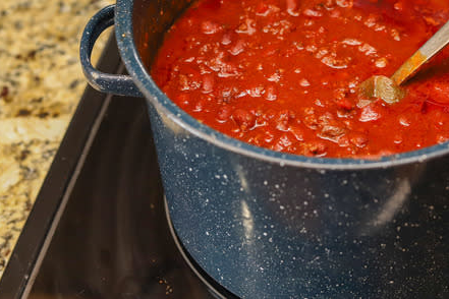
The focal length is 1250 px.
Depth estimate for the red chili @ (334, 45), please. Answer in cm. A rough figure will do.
Looks like 77 centimetres.
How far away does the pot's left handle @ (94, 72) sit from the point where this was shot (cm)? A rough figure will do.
Its depth is about 68 centimetres.
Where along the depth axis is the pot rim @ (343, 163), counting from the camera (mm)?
Depth: 604 millimetres.
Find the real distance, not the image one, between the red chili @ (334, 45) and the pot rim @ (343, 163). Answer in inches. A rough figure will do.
I get 7 inches.
